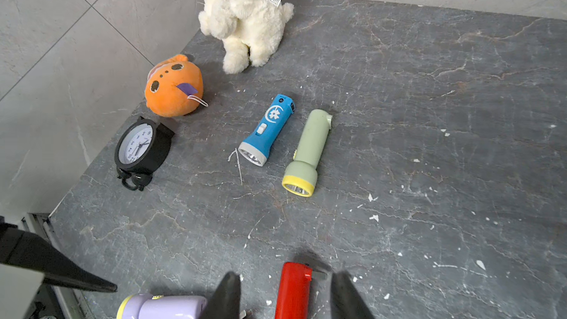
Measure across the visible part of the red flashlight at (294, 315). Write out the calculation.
Actual size: about 3.6 cm
Edge pixels: (275, 313), (307, 317)
Size in the image = sqrt((307 - 275)^2 + (317 - 313)^2) = 32 px
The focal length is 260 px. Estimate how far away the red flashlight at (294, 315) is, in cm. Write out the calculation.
Distance = focal length * actual size / size in the image = 260 * 3.6 / 32 = 29.2 cm
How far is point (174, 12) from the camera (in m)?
0.71
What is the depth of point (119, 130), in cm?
62.3
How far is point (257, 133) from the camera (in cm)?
41.0
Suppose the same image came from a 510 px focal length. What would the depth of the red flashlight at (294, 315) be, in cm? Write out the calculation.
Distance = focal length * actual size / size in the image = 510 * 3.6 / 32 = 57.4 cm
